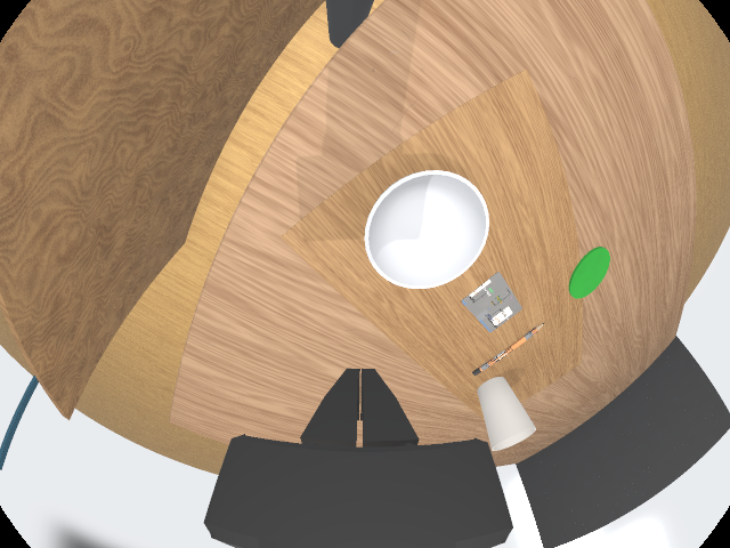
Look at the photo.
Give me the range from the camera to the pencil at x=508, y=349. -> 13.6 inches
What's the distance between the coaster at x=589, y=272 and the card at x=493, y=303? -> 6.4 inches
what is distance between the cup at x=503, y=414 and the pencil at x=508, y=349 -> 4.1 inches
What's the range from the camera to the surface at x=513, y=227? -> 9.3 inches
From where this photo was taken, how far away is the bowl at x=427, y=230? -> 8.9 inches
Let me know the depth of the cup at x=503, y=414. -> 13.2 inches
